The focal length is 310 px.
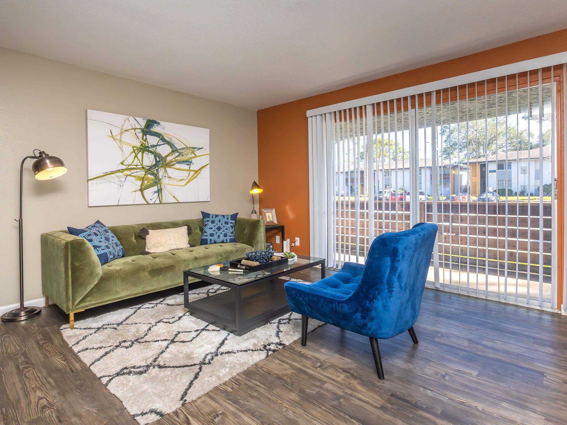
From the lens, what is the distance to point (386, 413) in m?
1.60

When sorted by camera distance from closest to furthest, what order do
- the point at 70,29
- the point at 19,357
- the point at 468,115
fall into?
the point at 19,357 → the point at 70,29 → the point at 468,115

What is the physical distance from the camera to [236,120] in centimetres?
529

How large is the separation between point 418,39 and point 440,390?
3030 millimetres

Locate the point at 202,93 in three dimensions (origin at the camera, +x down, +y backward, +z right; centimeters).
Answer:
(-176, -460, -119)

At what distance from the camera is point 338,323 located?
6.78 ft

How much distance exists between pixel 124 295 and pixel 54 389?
4.06 ft

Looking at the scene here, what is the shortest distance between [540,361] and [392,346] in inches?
37.2

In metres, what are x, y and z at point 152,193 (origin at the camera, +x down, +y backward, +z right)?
(-0.26, -4.22, -1.78)

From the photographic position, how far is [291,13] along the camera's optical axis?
258 cm

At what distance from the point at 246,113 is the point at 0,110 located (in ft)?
10.8

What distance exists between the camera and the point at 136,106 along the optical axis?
13.3 ft

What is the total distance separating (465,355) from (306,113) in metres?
3.80

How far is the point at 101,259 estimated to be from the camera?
10.4 feet

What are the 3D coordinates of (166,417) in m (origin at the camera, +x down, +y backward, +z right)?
(1.06, -1.60, -0.61)

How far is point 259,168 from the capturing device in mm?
5651

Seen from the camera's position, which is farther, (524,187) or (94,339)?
(524,187)

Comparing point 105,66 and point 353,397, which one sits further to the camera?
point 105,66

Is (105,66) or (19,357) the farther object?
(105,66)

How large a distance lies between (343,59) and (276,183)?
7.90 feet

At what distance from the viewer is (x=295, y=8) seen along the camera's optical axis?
2.51 meters

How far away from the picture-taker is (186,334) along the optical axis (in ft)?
8.32

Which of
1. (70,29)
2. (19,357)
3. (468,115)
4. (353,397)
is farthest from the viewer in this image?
(468,115)
